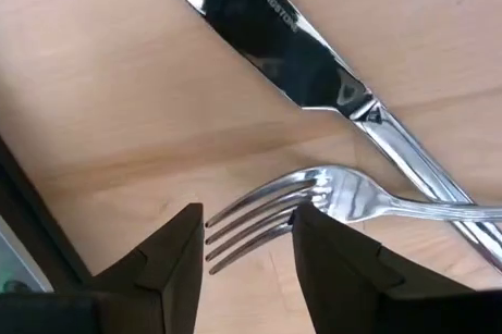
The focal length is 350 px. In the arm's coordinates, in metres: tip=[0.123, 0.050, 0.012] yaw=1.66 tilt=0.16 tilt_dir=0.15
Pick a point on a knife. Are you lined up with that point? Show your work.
Knife: at (303, 65)
Going straight down, the gripper lands at: (244, 180)
Gap right in the image: about 0.017 m
Gap up in the image: about 0.043 m
Image right, in the arm's axes = (cos(yaw), sin(yaw)) = (cos(1.66), sin(1.66)) = (-0.089, 0.996)
Image up, in the arm's axes = (-sin(yaw), cos(yaw)) = (-0.996, -0.089)
Move = gap right * image right + gap up * image up = 0.017 * (-0.089, 0.996) + 0.043 * (-0.996, -0.089) = (-0.044, 0.013) m
New position = tip + move = (0.123, 0.050) + (-0.044, 0.013) = (0.079, 0.063) m
Length of the move = sqrt((-0.044)^2 + 0.013^2) = 0.046 m
Lined up (within 0.02 m)? 0.046 >= 0.02, so no
